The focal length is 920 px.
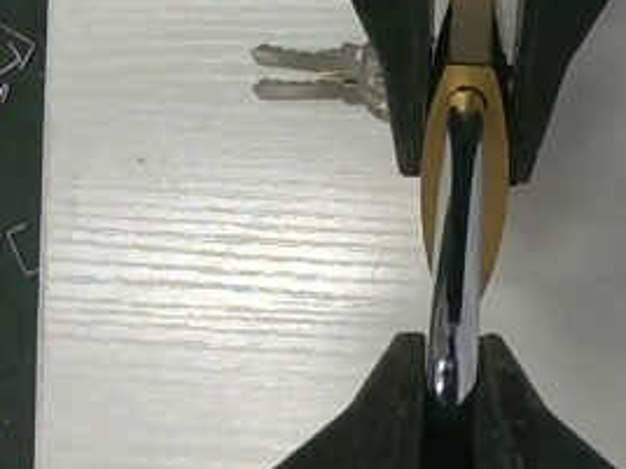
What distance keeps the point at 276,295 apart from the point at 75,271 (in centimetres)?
5.1

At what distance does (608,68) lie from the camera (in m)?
0.219

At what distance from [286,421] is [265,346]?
20 millimetres

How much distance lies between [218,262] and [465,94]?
9.6 cm

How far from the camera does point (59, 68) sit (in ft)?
0.794

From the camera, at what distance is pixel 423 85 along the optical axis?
167 mm

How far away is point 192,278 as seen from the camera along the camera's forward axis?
0.777 feet

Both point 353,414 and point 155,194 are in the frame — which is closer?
point 353,414

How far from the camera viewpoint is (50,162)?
0.243 m

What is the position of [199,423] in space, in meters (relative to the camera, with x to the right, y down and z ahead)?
(-0.028, 0.048, 0.237)

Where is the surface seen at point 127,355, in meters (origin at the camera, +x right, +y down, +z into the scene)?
(-0.046, 0.031, 0.240)

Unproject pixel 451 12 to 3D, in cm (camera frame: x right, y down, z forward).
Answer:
(2.7, -4.2, 17.3)

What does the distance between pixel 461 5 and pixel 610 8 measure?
0.212 feet

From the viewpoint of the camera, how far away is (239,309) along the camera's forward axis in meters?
0.235

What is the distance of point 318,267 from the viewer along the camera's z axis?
0.759 feet

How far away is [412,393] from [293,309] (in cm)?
11.9

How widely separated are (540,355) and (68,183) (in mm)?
126

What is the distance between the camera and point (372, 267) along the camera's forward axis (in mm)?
229

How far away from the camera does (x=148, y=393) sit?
0.783 ft
